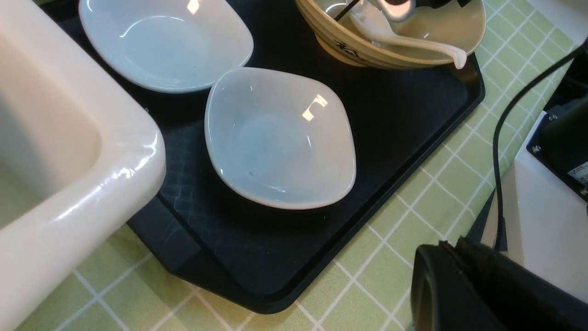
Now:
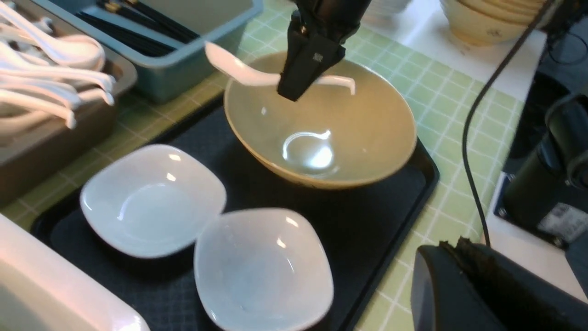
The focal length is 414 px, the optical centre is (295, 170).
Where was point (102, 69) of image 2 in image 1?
out of view
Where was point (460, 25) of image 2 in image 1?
out of view
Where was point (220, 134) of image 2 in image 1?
out of view
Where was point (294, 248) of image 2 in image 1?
[322, 125]
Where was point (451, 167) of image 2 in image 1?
[495, 90]
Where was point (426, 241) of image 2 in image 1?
[454, 157]
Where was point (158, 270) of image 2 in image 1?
[160, 110]
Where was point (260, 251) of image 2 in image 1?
[279, 119]
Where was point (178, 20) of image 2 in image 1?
out of view
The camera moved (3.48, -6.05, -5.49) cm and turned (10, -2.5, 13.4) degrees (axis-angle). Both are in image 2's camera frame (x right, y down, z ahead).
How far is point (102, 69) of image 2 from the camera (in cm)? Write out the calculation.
Match in image 1: out of view, so can't triangulate
Estimated depth: about 46.9 cm
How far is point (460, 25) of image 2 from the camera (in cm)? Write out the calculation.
Match in image 1: out of view, so can't triangulate
Estimated depth: about 77.1 cm
